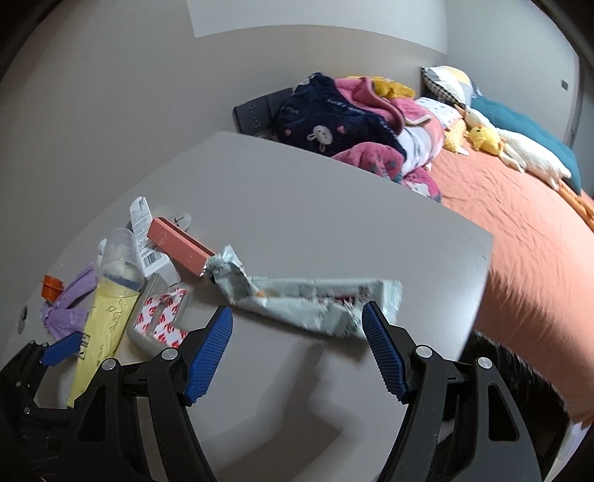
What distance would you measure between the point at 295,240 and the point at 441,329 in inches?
5.41

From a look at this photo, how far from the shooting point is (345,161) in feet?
1.10

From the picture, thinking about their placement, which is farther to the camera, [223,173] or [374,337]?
[223,173]

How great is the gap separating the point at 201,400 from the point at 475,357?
291 millimetres

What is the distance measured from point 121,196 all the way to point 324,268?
375 millimetres

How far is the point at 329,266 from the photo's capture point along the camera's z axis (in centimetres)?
17.4

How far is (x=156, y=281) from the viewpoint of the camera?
5.84 inches

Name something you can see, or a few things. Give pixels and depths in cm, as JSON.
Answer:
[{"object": "crumpled silver wrapper", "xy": [307, 300], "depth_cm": 14.4}]

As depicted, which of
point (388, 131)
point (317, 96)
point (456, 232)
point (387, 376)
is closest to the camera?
point (387, 376)

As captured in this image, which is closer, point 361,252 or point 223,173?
point 361,252

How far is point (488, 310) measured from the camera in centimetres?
46.7

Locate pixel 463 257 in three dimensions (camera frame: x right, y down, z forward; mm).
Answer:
(145, 7, 161)

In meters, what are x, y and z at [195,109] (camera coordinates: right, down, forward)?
(-0.192, -0.263, 0.337)

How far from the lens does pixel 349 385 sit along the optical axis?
4.66 inches

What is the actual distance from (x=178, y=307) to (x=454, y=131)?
50.10 inches

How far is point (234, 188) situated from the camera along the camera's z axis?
0.841 feet

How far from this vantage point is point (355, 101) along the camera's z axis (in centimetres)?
38.6

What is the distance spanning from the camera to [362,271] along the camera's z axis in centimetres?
16.7
